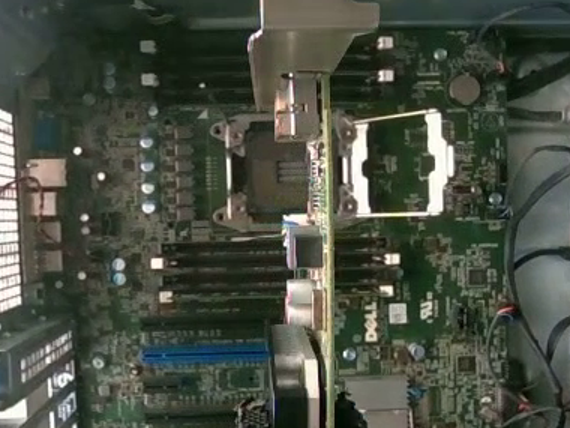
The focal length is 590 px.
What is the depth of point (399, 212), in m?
0.387
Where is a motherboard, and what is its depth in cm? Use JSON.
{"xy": [173, 254], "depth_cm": 37.9}
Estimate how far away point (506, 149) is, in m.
0.388
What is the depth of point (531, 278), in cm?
40.5
